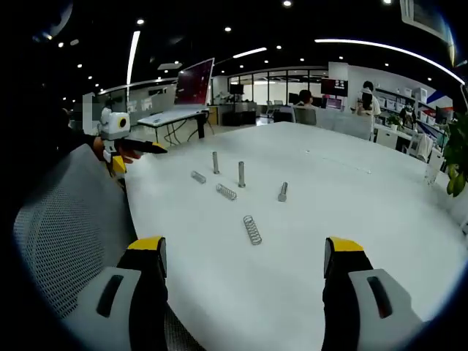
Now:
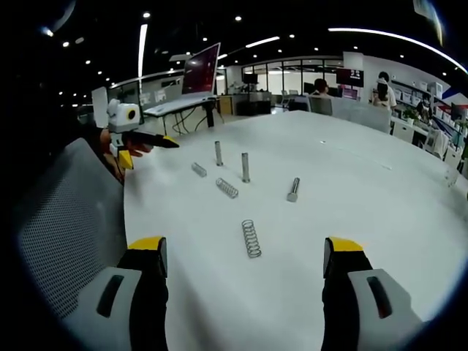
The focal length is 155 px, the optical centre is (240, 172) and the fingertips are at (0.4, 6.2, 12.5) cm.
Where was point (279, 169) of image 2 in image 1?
[269, 176]
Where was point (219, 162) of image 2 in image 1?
[216, 171]
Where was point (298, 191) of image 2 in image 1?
[286, 192]
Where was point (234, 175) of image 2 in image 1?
[230, 181]
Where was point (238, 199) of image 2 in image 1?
[237, 201]
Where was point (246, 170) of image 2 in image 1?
[241, 177]
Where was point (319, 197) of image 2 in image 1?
[306, 199]
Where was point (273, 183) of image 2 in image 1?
[265, 187]
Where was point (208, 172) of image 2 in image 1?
[207, 179]
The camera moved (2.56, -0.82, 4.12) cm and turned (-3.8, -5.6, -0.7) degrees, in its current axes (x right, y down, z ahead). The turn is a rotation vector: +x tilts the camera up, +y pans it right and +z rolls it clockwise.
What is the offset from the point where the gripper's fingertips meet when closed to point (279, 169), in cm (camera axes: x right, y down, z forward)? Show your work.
Same point in image 1: (269, 176)
Lens distortion: small
Corrected for the turn = (269, 176) rotated by (3.8, 5.6, 0.7) degrees = (285, 166)
Parallax in x = 285 - 279 = 6 px, too small to triangulate
Estimated depth ≈ 33.2 cm
Right of the camera ≈ 8.5 cm
Down from the camera ≈ -0.6 cm
From the fingertips = (right, down, depth) - fingertips = (8.5, -0.6, 33.2) - (0.4, 6.2, 12.5) = (8.1, -6.8, 20.7) cm
Between the fingers? no
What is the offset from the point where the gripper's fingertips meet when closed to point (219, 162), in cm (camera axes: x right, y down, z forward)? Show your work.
Same point in image 1: (216, 171)
Lens distortion: small
Corrected for the turn = (216, 171) rotated by (3.8, 5.6, 0.7) degrees = (231, 161)
Parallax in x = 231 - 219 = 12 px
Pixels from centre = 231 - 240 = -9 px
Depth = (focal length * move right - pixels from centre * move ahead) / parallax = (155 * 2.56 - (-9) * 4.12) / 12 = (396.8 - (-37.08)) / 12 = 433.88 / 12 = 36.2 cm
Right of the camera = (x - centre x) * depth / focal length = (219 - 240) * 36.2 / 155 = -4.9 cm
Down from the camera = (y - centre y) * depth / focal length = (162 - 172) * 36.2 / 155 = -2.3 cm
From the fingertips = (right, down, depth) - fingertips = (-4.9, -2.3, 36.2) - (0.4, 6.2, 12.5) = (-5.3, -8.5, 23.7) cm
Between the fingers? no
